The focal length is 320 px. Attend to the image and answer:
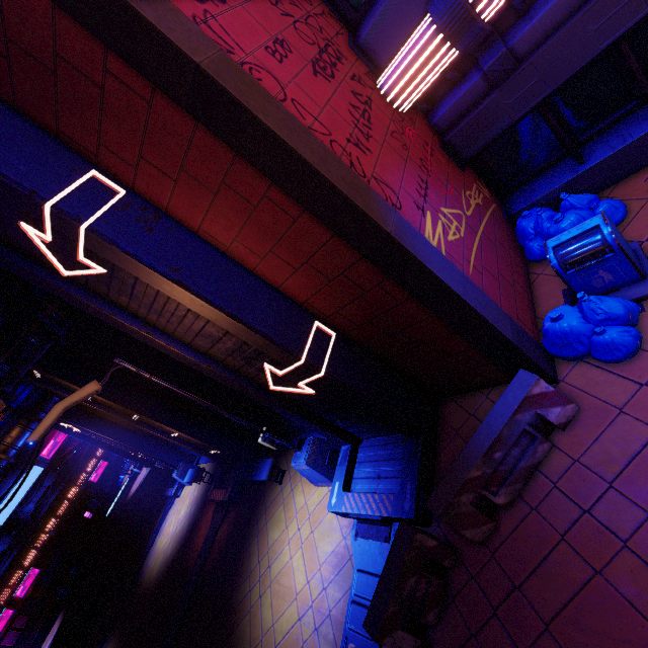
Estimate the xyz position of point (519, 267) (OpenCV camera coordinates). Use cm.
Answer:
(401, -115, 663)

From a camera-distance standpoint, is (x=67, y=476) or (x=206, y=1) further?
(x=67, y=476)

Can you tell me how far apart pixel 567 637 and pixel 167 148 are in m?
7.28

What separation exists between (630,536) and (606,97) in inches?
281

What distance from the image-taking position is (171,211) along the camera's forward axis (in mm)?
4734

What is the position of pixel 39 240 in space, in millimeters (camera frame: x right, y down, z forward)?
(-3962, -1165, 4520)

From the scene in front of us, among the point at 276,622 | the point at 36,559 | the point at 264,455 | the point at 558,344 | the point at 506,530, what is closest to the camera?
the point at 506,530

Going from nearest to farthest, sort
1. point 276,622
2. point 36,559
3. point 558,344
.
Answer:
point 558,344
point 276,622
point 36,559

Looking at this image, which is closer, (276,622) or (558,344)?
(558,344)

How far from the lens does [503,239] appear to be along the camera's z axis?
6699 millimetres

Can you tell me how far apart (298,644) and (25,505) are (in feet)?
113

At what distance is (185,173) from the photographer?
13.7 ft

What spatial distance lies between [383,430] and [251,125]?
6.16 m

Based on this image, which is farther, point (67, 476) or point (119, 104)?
point (67, 476)

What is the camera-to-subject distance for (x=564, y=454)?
15.0ft

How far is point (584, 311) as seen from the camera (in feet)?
15.5

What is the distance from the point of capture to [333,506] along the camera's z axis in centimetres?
710

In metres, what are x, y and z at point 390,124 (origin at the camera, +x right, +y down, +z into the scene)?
(1.12, -3.37, 5.46)

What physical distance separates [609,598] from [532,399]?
2203 mm

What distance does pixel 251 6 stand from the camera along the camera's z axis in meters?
4.23

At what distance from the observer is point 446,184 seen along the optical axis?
234 inches

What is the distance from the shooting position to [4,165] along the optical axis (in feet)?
12.4

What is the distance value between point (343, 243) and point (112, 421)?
18947 mm
